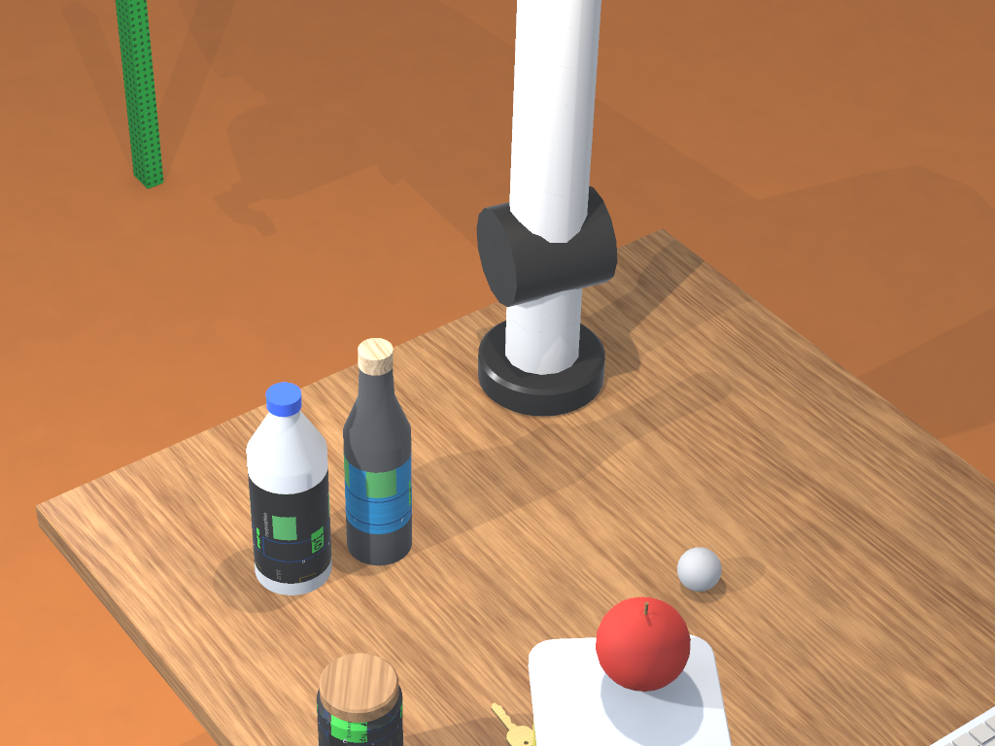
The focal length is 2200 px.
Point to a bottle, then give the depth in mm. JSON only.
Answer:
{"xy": [289, 496], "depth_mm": 1895}

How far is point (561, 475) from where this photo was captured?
2101 mm

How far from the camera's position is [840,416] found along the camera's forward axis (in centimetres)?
217.4

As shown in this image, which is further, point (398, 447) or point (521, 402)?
point (521, 402)

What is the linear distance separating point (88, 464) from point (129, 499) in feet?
3.29

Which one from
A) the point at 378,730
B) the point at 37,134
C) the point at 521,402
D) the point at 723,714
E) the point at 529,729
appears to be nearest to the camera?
the point at 723,714

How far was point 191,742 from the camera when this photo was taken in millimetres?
2668

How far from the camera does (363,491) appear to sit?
1.95 metres

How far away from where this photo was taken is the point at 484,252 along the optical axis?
6.939 feet

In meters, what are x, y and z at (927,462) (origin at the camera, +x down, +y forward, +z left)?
(0.087, 2.125, -0.414)

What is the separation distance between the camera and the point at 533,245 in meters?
2.05

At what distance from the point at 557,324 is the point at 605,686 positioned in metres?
0.65

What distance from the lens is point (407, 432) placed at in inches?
75.94

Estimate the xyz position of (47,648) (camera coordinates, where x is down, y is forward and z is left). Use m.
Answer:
(0.347, 2.781, 0.568)

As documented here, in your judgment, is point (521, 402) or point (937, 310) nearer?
point (521, 402)

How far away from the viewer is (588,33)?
1.92 metres

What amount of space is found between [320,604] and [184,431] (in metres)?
1.17

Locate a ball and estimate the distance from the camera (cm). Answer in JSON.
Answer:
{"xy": [699, 569], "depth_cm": 196.1}

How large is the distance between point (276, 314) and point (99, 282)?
0.28 meters
